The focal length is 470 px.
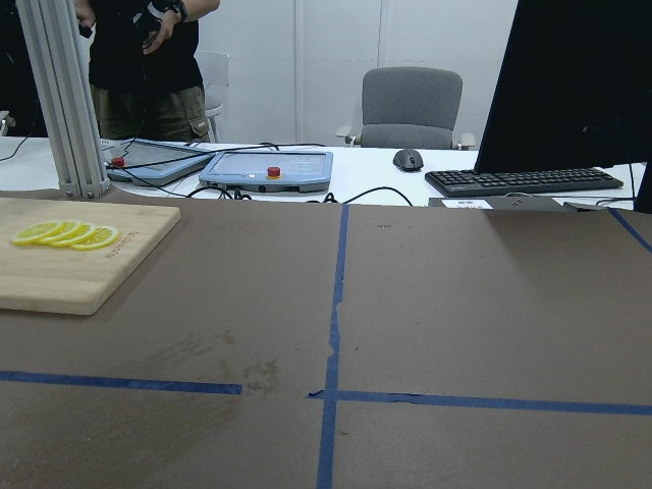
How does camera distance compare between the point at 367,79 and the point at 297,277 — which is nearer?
the point at 297,277

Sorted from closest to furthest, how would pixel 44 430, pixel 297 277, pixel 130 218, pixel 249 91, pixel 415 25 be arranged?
pixel 44 430 → pixel 297 277 → pixel 130 218 → pixel 415 25 → pixel 249 91

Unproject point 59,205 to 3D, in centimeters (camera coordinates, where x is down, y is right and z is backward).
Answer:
(-5.3, -37.5, -65.9)

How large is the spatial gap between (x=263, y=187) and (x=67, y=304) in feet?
2.03

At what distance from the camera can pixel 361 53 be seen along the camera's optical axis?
7.964ft

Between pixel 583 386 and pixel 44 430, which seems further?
pixel 583 386

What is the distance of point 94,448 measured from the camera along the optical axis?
325mm

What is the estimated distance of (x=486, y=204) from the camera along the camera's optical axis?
83.4 cm

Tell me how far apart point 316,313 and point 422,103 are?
6.008ft

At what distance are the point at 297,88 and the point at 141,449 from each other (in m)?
2.40

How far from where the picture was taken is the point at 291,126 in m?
2.62

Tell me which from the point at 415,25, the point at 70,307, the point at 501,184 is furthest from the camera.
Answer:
the point at 415,25

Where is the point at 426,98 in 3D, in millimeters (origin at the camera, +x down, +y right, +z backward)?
(-644, 441, -2097)

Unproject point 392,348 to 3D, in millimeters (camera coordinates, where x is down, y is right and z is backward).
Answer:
(96, 59, -426)

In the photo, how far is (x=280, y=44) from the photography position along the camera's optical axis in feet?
7.95

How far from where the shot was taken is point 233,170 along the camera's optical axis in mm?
1090

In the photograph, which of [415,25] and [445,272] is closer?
[445,272]

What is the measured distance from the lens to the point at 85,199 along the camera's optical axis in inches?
27.88

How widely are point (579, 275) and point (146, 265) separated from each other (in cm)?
50.5

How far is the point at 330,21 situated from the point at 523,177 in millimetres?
1641

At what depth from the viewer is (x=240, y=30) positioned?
7.882 feet

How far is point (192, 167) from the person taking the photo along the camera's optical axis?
1131mm

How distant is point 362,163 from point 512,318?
834 millimetres
